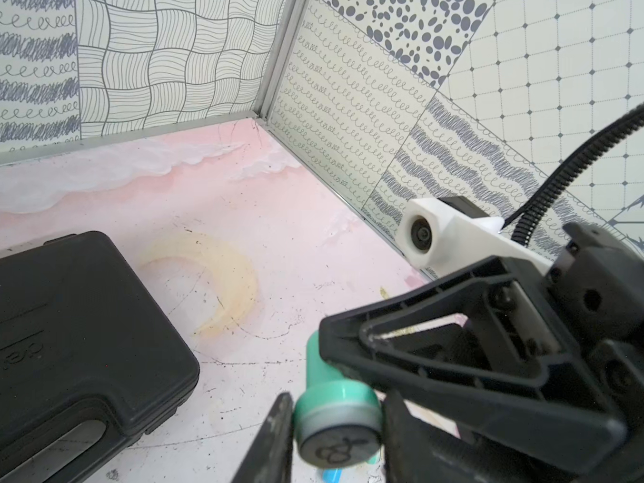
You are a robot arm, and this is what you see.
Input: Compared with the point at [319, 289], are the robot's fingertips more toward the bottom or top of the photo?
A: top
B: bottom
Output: B
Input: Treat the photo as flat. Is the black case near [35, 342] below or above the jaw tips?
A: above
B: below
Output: A
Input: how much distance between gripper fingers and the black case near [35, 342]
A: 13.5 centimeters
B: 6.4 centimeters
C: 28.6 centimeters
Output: C
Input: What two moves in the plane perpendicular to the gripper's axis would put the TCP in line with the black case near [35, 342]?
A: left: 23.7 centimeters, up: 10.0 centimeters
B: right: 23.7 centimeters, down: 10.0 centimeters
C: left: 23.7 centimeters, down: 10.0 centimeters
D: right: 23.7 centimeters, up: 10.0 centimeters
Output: C
